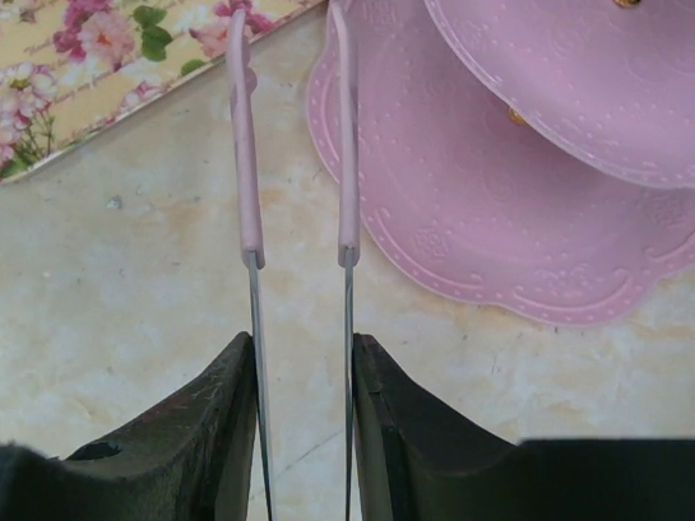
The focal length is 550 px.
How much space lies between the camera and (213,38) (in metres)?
0.325

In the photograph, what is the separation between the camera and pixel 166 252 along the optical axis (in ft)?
0.965

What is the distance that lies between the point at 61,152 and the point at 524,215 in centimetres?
25.9

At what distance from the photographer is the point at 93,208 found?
0.294 meters

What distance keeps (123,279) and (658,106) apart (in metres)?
0.264

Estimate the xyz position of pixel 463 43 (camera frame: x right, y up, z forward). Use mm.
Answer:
(43, 81, 209)

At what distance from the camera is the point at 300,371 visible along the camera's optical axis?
0.952ft

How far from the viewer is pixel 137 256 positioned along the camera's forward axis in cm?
29.1

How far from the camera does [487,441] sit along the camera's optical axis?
0.258 ft

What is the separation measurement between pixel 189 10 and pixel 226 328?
0.191m

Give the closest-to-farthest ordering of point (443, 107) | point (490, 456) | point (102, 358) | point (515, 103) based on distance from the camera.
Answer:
point (490, 456), point (515, 103), point (102, 358), point (443, 107)

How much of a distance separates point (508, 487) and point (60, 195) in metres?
0.307

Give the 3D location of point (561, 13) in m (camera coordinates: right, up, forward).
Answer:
(0.090, 0.104, 0.237)

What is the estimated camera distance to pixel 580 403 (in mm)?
309

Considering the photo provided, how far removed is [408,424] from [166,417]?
0.039 meters

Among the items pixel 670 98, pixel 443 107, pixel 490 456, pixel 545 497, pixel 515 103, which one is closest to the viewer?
pixel 545 497

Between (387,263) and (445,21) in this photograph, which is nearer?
(445,21)

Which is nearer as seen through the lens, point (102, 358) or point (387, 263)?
point (102, 358)

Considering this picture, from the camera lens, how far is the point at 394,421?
0.087 metres

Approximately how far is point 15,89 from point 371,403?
30.1 cm

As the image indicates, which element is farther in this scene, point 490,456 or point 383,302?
point 383,302

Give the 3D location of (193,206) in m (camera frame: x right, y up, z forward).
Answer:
(-0.086, 0.030, 0.302)

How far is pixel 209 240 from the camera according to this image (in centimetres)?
29.9
